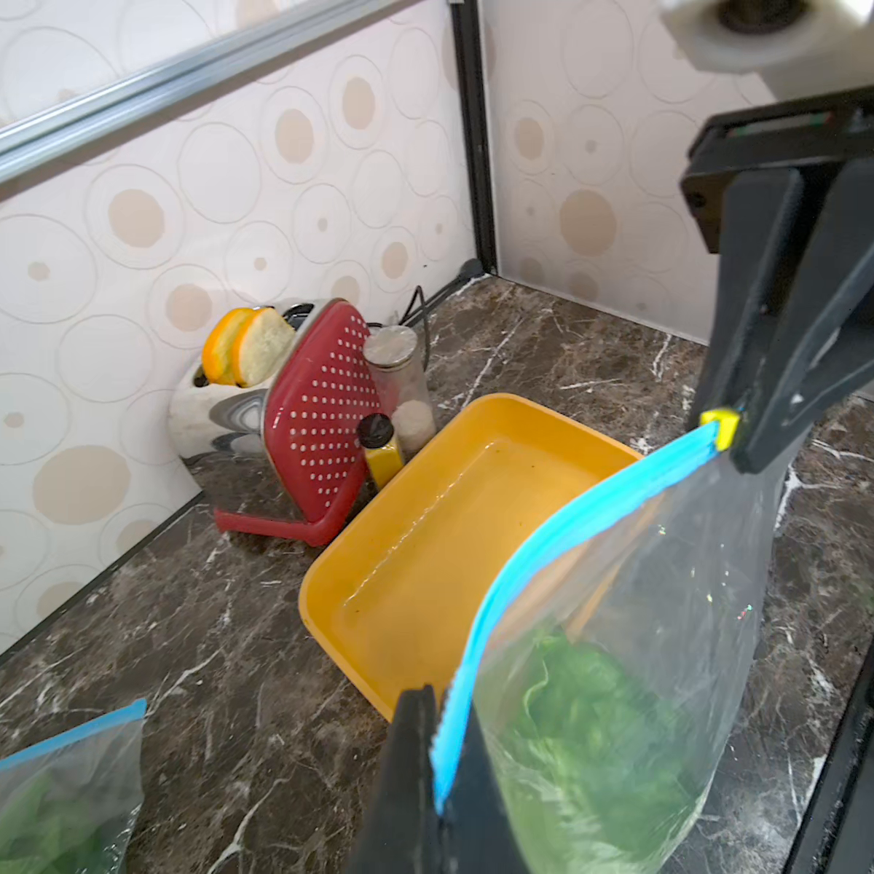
claw alignment to the yellow slider at 722,415: Right 8.7 cm, then up 2.7 cm.
the yellow slider at 722,415 distance to camera: 14.7 cm.
